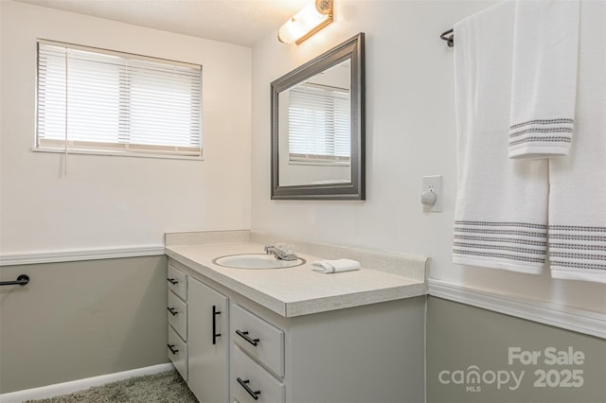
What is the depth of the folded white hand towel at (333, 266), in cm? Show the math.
Edge pixels: (311, 268), (360, 264)
Physical size ≈ 20.0 cm
Size in pixels = √((360 - 311)² + (268 - 264)²) = 49 px
Focal length ≈ 390 px
Distance from the camera = focal length × physical size / size in pixels = 390 × 20.0 / 49 = 159.2 cm
